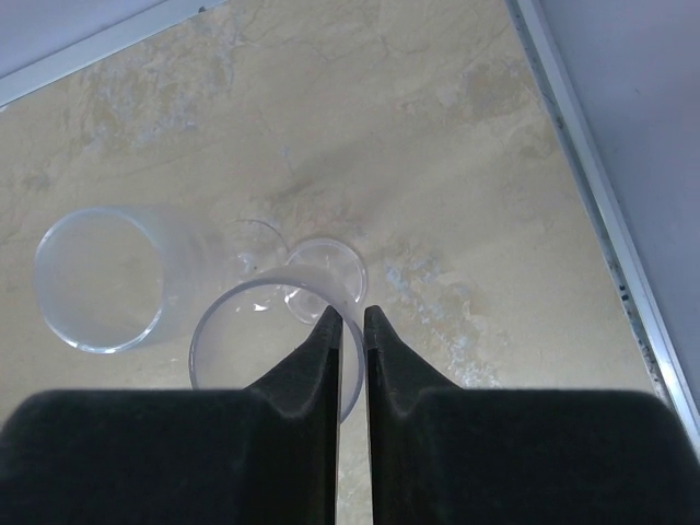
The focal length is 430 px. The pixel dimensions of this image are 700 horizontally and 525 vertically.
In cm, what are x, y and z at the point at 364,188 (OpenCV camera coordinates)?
(0.6, -6.2, 33.7)

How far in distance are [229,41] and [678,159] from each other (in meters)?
0.340

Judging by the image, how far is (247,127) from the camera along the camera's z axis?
342 millimetres

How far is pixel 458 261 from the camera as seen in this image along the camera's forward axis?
13.14 inches

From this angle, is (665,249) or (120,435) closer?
(120,435)

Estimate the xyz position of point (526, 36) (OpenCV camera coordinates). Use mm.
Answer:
(132, -180, 330)

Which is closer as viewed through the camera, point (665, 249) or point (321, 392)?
point (321, 392)

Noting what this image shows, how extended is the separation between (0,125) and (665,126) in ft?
1.680

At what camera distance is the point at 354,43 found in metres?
0.333

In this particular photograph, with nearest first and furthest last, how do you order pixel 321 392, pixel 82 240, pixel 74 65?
1. pixel 321 392
2. pixel 82 240
3. pixel 74 65

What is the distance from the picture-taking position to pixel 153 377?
35.6 cm

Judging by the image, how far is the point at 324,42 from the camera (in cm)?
33.5

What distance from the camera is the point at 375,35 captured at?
0.332 meters

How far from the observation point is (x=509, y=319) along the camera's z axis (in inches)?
13.11

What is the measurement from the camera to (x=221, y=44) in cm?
34.1

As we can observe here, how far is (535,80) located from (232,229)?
262mm

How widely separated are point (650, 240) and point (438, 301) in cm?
17.3

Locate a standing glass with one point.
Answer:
(263, 339)
